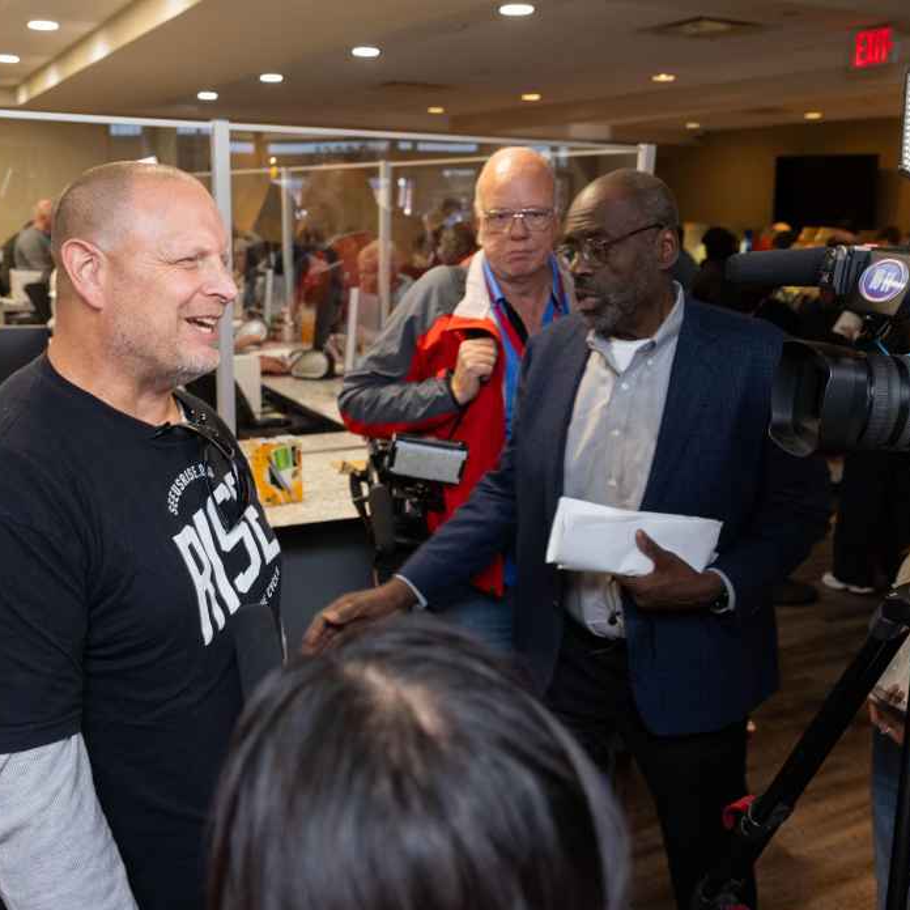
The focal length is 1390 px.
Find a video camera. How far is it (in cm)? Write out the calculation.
Pixel: (404, 493)
Endpoints: (377, 575), (430, 438)
Size in pixels = sqrt((430 - 377)**2 + (575 - 438)**2) = 147 px
Actual size ~ 24.9 cm
Depth = focal length * actual size / size in pixels = 1390 * 24.9 / 147 = 235.4 cm
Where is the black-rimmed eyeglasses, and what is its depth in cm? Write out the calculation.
Pixel: (598, 246)
Endpoints: (560, 256), (662, 226)
Size in pixels = sqrt((662 - 560)**2 + (256 - 226)**2) = 106 px
Actual size ~ 14.8 cm
Depth = focal length * actual size / size in pixels = 1390 * 14.8 / 106 = 194.1 cm
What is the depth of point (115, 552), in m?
1.339
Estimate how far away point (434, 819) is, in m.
0.815
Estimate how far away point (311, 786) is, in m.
0.830
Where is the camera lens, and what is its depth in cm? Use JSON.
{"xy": [858, 399], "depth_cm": 134.6}
